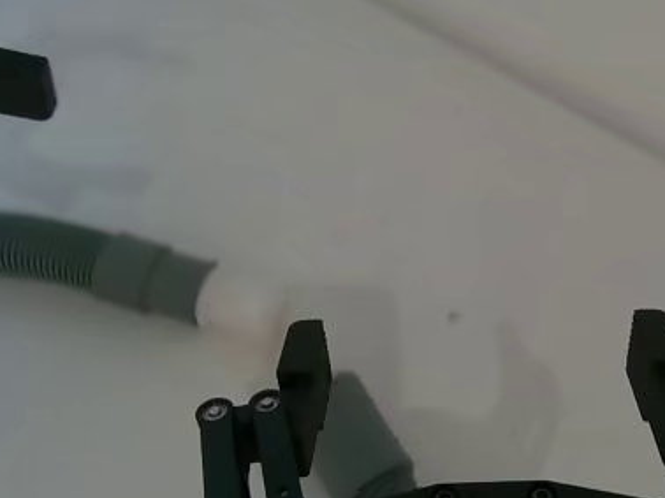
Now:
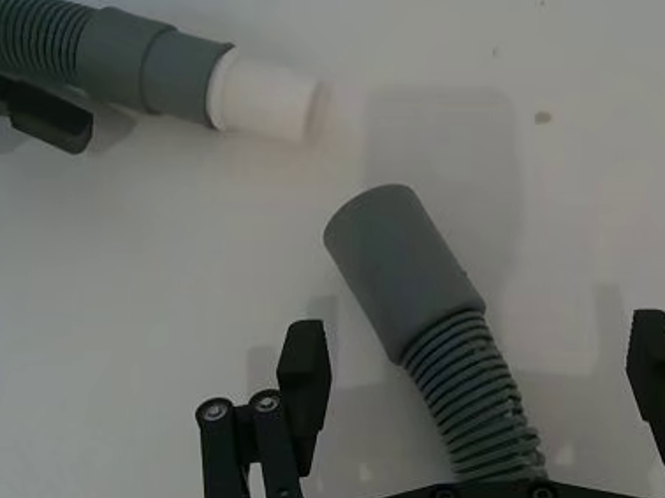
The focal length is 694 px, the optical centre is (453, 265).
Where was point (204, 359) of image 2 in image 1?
out of view
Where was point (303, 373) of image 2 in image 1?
on the gripper
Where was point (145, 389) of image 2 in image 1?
out of view
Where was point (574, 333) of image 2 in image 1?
out of view
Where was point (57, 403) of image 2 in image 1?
out of view
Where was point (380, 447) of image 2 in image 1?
out of view
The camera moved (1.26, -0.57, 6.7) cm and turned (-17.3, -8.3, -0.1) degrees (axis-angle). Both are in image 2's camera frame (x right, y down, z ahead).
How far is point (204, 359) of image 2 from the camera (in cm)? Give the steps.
Match in image 1: out of view, so can't triangulate
Depth by eye: about 19.4 cm
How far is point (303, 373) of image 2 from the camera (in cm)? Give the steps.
Match in image 1: it moves with the camera, so can't triangulate
Depth by eye: about 15.6 cm
